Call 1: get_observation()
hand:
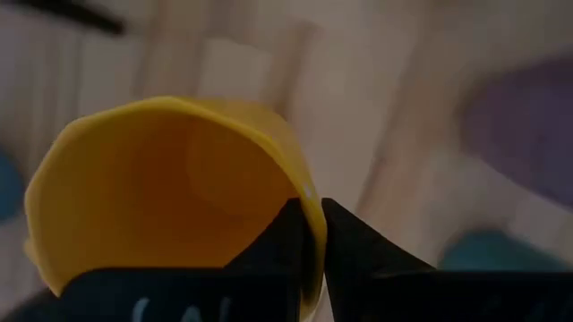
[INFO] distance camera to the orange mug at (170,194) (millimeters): 154
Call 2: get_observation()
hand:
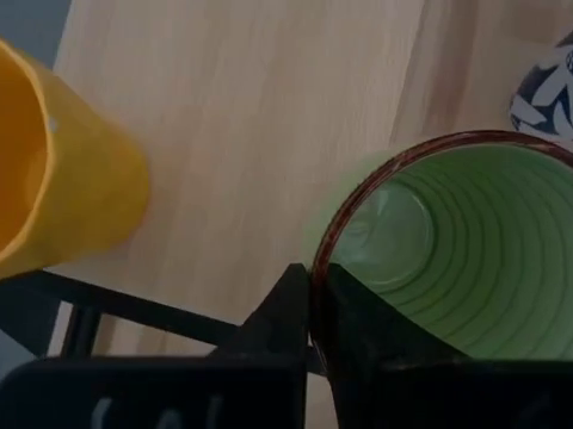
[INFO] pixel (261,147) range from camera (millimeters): 205
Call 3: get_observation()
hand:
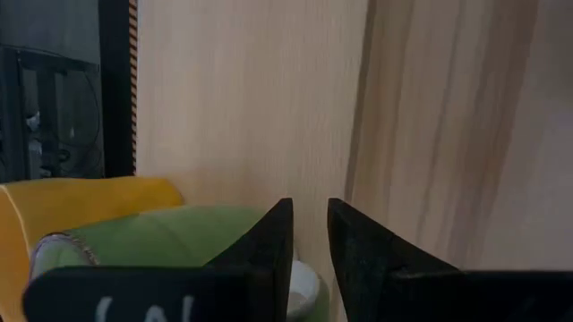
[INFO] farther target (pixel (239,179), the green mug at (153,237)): pixel (239,179)
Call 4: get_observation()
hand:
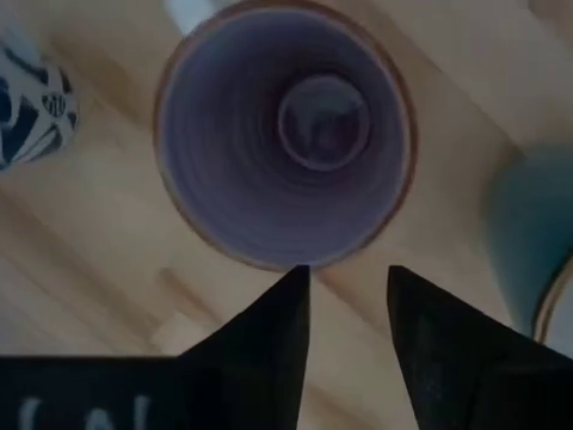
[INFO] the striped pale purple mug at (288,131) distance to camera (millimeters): 216
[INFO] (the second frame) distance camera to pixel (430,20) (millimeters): 351
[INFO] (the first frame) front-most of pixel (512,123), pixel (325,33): pixel (325,33)
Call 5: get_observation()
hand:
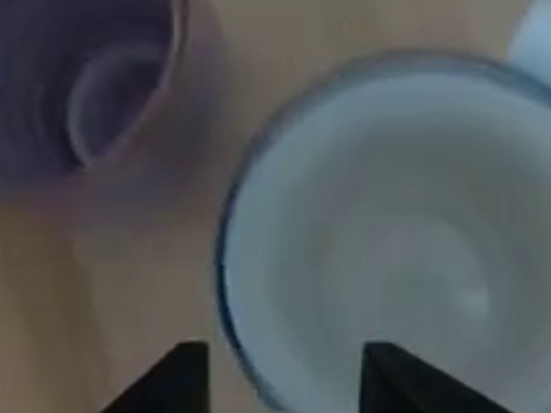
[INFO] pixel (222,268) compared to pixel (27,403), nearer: pixel (222,268)
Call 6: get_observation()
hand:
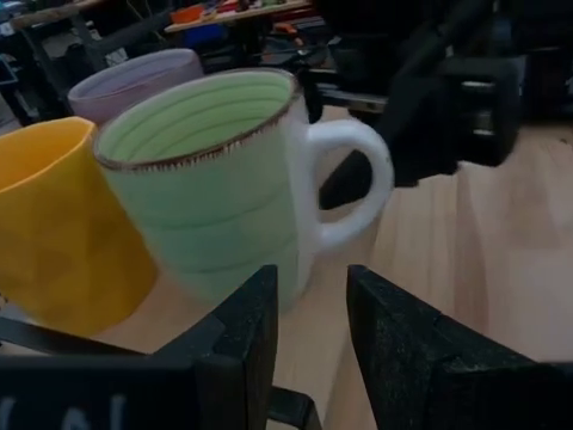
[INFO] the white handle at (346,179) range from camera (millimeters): 194
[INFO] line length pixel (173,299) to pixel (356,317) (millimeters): 152
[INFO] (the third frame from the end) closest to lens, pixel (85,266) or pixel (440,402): pixel (440,402)
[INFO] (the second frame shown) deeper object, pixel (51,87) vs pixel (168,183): pixel (168,183)
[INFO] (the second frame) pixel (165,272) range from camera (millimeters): 204
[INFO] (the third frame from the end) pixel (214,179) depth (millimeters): 146
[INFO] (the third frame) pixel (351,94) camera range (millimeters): 142
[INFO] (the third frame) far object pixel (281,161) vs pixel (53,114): pixel (53,114)
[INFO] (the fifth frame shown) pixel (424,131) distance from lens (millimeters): 197
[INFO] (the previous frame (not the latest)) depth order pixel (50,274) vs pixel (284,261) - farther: pixel (50,274)
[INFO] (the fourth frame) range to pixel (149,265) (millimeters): 276
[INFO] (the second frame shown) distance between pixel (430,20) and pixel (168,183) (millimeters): 290
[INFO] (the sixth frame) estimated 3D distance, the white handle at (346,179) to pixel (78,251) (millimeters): 133
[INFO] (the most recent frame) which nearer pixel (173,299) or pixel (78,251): pixel (78,251)
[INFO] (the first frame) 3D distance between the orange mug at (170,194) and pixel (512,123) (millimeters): 248
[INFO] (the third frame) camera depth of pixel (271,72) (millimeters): 165
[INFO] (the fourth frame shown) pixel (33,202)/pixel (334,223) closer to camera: pixel (334,223)
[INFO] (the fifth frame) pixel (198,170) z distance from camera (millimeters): 292
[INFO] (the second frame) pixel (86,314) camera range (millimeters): 337
